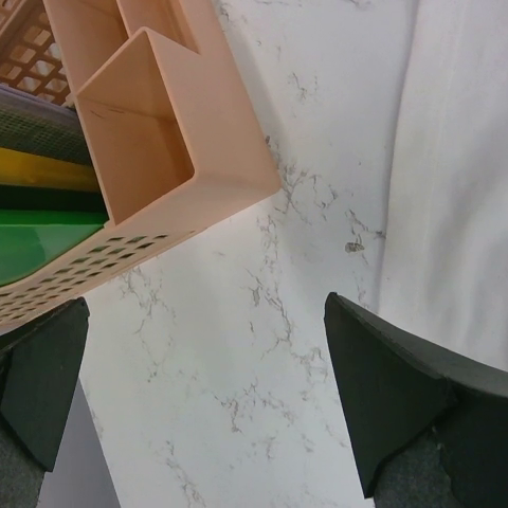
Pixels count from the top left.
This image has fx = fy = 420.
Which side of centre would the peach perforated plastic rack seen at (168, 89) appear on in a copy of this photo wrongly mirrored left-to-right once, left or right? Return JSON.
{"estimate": "right"}

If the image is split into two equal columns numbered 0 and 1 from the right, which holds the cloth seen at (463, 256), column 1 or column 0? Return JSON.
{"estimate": "column 0"}

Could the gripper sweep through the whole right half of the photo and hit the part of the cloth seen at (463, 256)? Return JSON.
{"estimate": "yes"}

